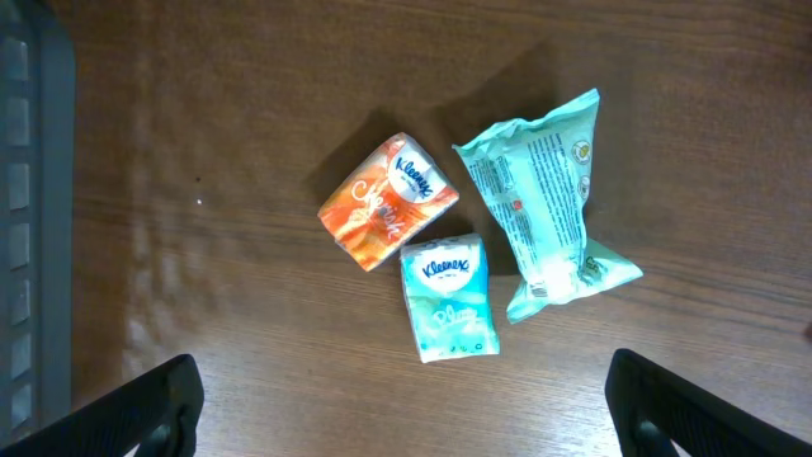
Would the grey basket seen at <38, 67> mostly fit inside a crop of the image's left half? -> yes
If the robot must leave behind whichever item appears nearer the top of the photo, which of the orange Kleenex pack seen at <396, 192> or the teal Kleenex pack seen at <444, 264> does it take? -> the teal Kleenex pack
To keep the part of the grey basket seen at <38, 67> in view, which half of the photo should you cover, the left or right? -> right
